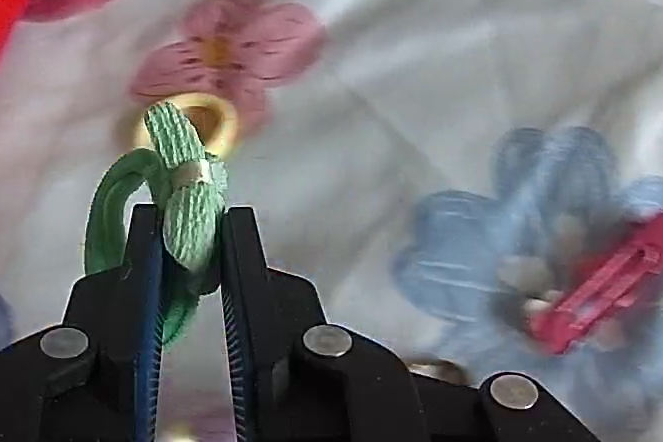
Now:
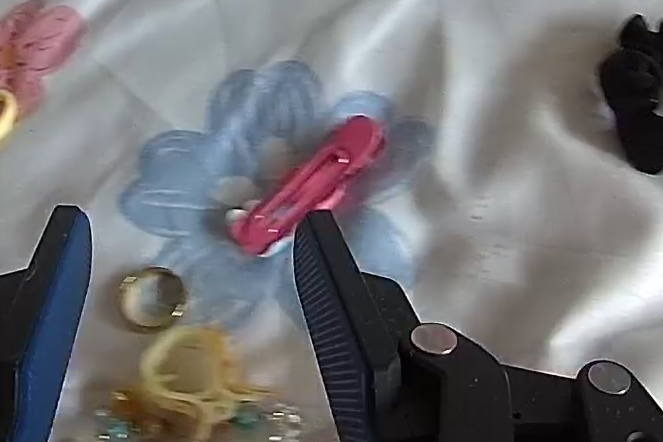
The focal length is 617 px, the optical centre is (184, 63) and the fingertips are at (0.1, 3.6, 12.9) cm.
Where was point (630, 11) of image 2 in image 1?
out of view
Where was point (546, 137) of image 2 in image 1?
out of view
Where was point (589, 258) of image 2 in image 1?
out of view
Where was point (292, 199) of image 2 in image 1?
[597, 294]
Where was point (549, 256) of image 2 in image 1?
out of view
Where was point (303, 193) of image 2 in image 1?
[608, 288]
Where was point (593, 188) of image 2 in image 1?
out of view
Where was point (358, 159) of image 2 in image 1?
out of view
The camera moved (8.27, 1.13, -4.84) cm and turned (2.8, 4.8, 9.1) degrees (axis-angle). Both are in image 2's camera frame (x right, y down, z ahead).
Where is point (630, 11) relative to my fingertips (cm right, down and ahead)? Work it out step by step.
Same point in image 1: out of view, so can't triangulate
Depth ≈ 18.4 cm
Right of the camera ≈ 16.5 cm
Down from the camera ≈ -1.9 cm
From the fingertips = (right, down, depth) - fingertips = (16.5, -1.9, 18.4) - (0.1, 3.6, 12.9) = (16.4, -5.5, 5.5) cm
If I closed now, would that point be between the fingertips? no
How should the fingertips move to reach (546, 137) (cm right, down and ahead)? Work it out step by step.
Same point in image 1: out of view, so can't triangulate
Depth ≈ 17.4 cm
Right of the camera ≈ 11.7 cm
Down from the camera ≈ 2.4 cm
From the fingertips = (right, down, depth) - fingertips = (11.7, 2.4, 17.4) - (0.1, 3.6, 12.9) = (11.6, -1.2, 4.5) cm
If I closed now, would that point be between the fingertips? no
